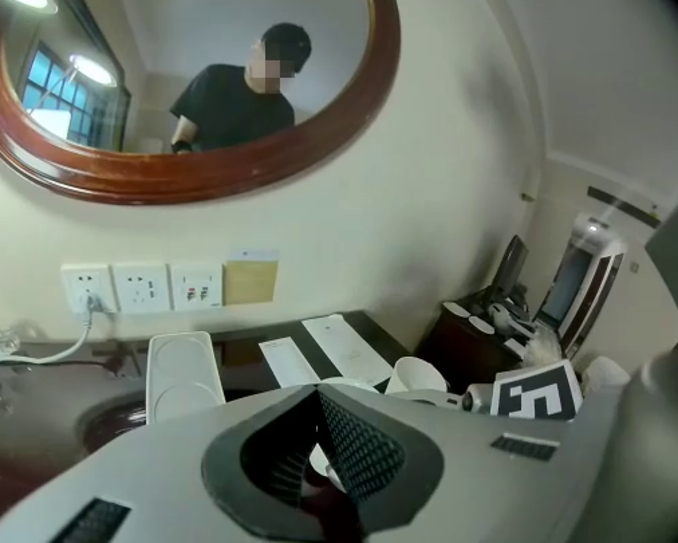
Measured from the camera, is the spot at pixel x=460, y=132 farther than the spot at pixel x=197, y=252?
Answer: Yes
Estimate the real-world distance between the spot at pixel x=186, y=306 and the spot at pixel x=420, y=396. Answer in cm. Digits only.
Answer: 38.1
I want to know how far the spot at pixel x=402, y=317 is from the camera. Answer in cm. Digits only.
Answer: 82.2
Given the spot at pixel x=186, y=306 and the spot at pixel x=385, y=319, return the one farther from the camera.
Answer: spot at pixel x=385, y=319
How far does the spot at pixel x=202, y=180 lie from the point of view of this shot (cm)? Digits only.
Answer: 23.3
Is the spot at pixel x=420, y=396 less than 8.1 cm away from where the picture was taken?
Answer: No
